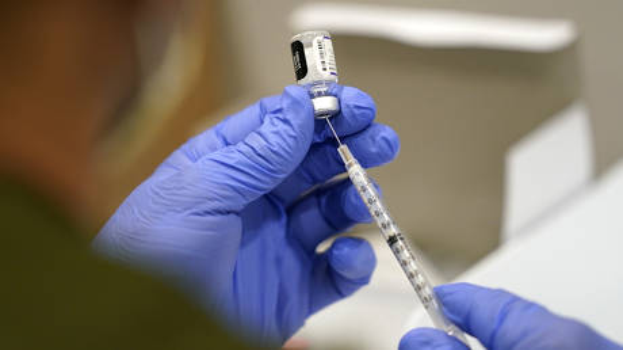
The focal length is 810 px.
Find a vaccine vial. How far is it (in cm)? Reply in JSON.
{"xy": [317, 71], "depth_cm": 31.2}
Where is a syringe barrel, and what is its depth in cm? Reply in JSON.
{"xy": [398, 244], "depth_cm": 31.6}
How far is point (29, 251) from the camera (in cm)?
17.0
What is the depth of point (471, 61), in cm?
46.1
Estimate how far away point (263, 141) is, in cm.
32.4
